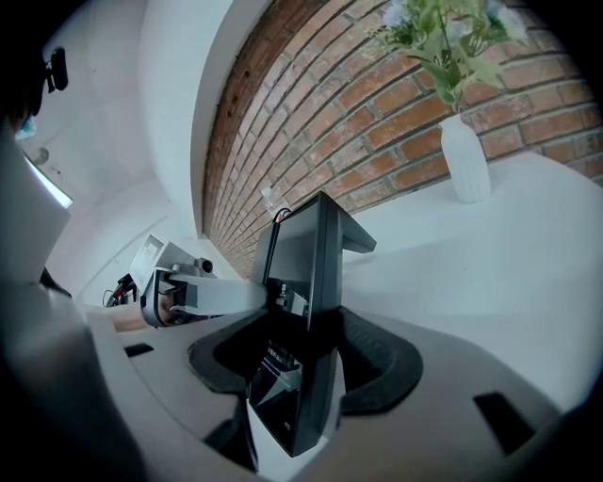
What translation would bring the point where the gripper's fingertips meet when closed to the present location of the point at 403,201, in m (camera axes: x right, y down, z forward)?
(0.250, -0.144, 0.190)

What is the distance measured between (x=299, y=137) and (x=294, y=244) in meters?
0.413

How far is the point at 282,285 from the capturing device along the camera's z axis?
0.401ft

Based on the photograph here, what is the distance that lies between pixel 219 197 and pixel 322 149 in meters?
0.941

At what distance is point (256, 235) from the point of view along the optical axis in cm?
98.2

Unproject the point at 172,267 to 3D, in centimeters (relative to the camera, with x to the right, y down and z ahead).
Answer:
(-14.2, 3.1, 12.3)

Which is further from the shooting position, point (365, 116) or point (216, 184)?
point (216, 184)

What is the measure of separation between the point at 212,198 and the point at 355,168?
1183 mm

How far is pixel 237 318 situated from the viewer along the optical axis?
86 mm

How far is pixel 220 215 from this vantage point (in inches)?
46.75

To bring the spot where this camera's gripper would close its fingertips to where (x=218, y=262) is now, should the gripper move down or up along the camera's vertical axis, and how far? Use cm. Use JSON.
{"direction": "down", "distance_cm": 36.5}

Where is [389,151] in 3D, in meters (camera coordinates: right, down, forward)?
(0.208, -0.213, 0.279)

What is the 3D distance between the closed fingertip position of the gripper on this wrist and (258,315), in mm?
28

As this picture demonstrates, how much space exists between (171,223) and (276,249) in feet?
9.957

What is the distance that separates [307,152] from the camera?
0.406 m

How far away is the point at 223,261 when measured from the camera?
7.934ft

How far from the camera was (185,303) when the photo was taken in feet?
0.330

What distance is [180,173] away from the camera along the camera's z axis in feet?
2.719

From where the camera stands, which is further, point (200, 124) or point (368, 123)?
point (200, 124)

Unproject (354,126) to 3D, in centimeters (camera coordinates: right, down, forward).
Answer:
(12.9, -28.1, 28.8)

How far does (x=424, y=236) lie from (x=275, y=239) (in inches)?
8.29

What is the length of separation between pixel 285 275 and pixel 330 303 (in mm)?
45

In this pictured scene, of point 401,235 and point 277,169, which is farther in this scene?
point 277,169

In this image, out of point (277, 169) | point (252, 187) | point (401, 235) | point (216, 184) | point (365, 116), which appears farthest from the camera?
point (216, 184)

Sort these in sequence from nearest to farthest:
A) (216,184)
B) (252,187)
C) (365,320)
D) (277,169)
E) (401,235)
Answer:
1. (365,320)
2. (401,235)
3. (277,169)
4. (252,187)
5. (216,184)

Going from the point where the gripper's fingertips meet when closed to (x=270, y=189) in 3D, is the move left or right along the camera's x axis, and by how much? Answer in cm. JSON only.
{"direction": "left", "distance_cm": 9.7}

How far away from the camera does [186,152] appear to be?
0.584 metres
